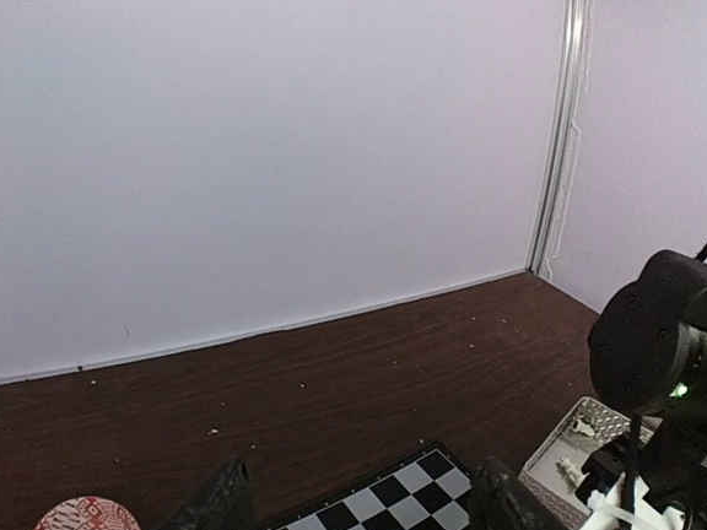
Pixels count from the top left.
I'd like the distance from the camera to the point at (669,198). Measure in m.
Around 0.623 metres
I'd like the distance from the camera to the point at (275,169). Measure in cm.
Around 58.4 centimetres
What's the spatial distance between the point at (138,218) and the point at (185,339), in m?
Around 0.210 metres
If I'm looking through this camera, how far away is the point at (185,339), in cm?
Around 61.6 centimetres
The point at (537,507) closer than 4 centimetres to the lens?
No
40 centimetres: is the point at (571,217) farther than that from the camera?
Yes
